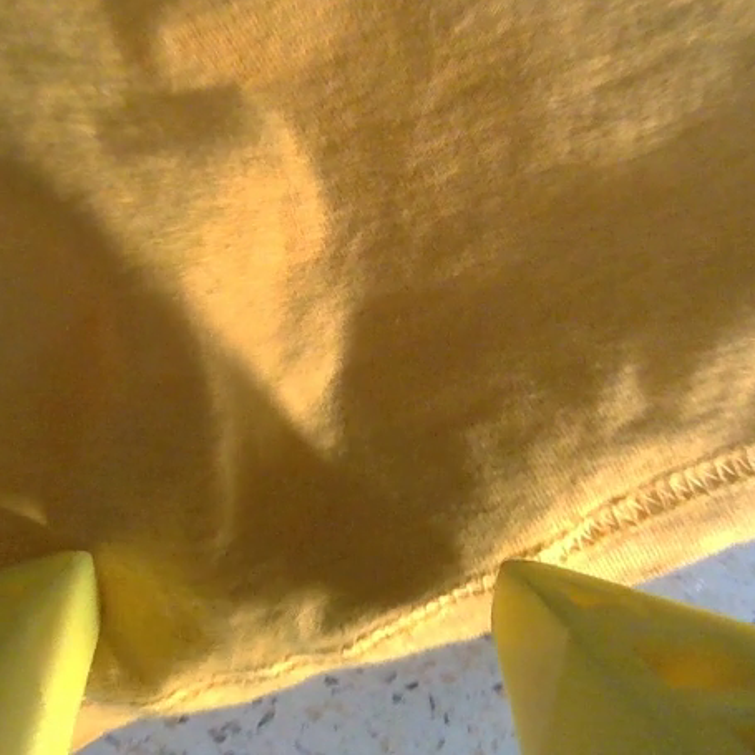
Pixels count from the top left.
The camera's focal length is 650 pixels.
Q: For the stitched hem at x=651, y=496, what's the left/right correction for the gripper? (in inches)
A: 2 in right, more or less.
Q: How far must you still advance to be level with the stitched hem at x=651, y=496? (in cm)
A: About 1 cm, forward only.
